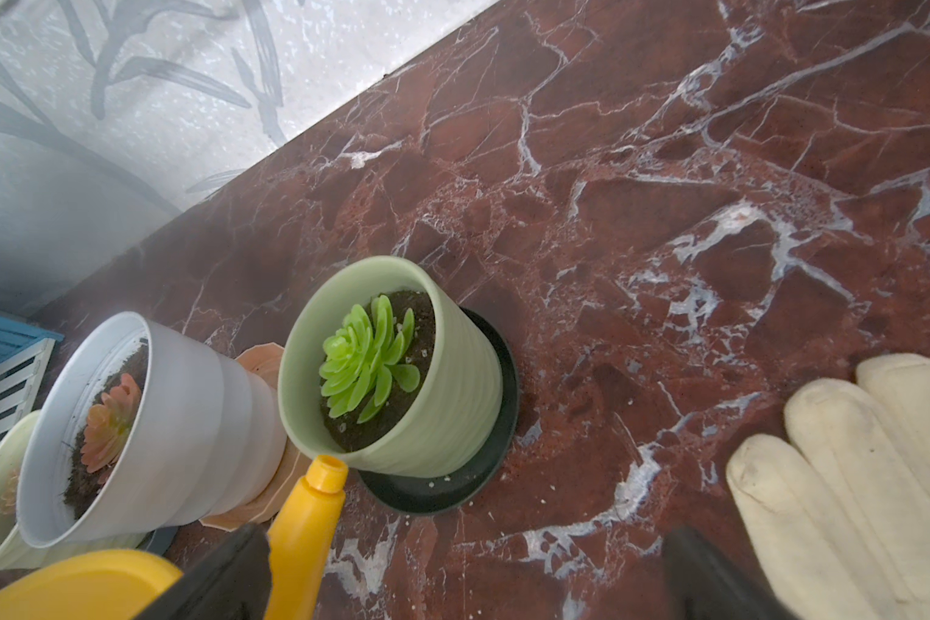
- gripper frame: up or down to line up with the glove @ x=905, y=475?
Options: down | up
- down
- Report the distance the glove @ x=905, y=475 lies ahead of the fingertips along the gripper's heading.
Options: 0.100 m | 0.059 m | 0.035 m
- 0.059 m
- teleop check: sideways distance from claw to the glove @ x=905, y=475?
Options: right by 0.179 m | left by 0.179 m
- right by 0.179 m
